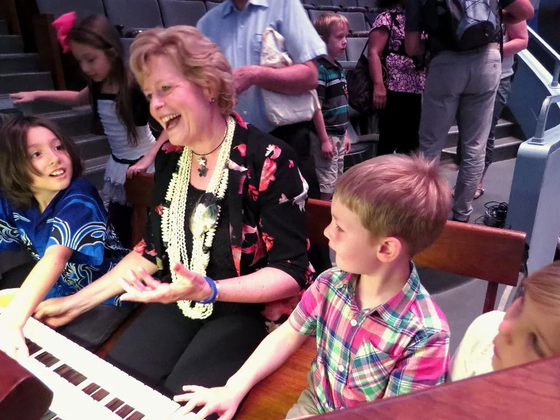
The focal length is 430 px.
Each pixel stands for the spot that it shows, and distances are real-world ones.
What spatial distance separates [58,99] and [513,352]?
232cm

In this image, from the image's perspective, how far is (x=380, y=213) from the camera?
0.79 metres

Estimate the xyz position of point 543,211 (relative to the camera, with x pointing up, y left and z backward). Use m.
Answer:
(-0.01, -1.25, -2.04)

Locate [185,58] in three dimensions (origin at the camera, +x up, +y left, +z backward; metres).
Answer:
(0.38, 0.24, -1.08)

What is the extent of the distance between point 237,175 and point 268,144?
0.39 feet

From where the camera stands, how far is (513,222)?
198 cm

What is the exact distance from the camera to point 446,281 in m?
2.34

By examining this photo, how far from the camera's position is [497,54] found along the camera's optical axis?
2172mm

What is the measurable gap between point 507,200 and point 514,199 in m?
1.62

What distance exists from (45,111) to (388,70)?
2641 mm

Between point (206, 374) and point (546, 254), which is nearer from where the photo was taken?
point (206, 374)

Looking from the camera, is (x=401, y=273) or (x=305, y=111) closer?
(x=401, y=273)

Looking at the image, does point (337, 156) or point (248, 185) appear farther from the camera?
point (337, 156)

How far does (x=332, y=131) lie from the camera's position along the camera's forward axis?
8.61 ft

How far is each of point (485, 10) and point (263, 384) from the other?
195cm

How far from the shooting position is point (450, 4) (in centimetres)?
204

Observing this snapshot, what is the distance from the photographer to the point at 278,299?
3.81 ft

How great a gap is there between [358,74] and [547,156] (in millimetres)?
1632

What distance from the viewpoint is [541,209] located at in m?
1.99

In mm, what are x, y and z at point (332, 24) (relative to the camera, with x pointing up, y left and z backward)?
(1202, -339, -2797)

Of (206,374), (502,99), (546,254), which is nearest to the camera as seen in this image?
(206,374)

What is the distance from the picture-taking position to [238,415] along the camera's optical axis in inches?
40.1

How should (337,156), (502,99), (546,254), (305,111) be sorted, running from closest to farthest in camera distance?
1. (305,111)
2. (546,254)
3. (337,156)
4. (502,99)
